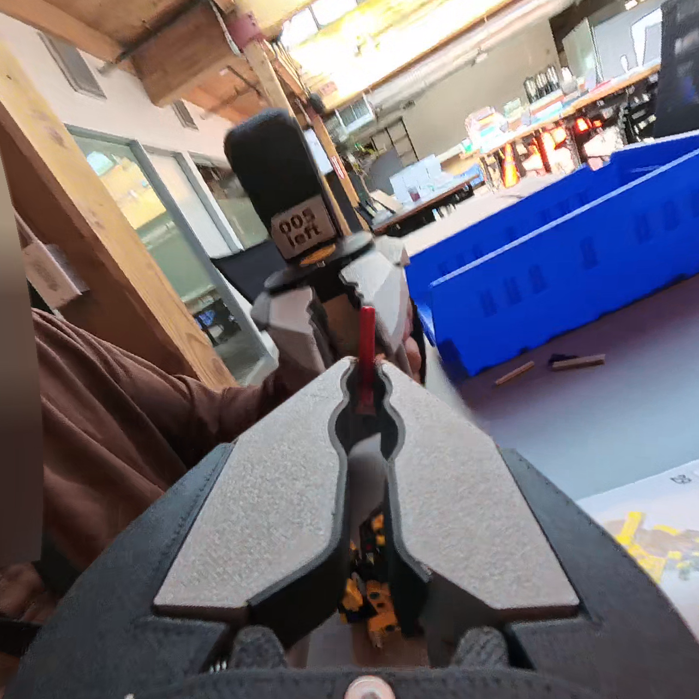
The distance from the camera to the point at x=306, y=404 is 10.9 cm.
Of the point at x=140, y=378 and the point at x=77, y=534, the lower depth value goes to the point at x=77, y=534.
The depth of the point at x=456, y=553 is 6.7 cm.
The distance between the lens and the point at x=113, y=138 is 403.9 cm.
The distance from the point at x=685, y=32 to the point at x=113, y=138 is 404.0 cm.
In camera coordinates, the point at x=685, y=32 has a depth of 140.7 cm.
In this image, the depth of the point at x=357, y=319 is roughly 26.3 cm.
